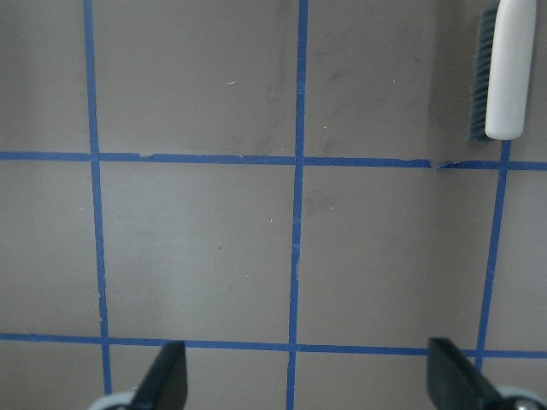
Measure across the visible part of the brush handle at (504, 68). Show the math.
Actual span ≈ 3.7 cm
Edges: (491, 67), (529, 71)
Apparent span = √((529 − 491)² + (71 − 67)²) = 38 px
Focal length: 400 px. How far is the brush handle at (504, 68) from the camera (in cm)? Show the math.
Depth = focal length × actual span / apparent span = 400 × 3.7 / 38 = 38.9 cm
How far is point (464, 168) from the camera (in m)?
0.460
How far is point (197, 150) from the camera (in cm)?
46.8
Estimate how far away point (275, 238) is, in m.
0.484
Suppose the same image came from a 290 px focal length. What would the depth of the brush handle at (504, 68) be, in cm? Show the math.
Depth = focal length × actual span / apparent span = 290 × 3.7 / 38 = 28.2 cm
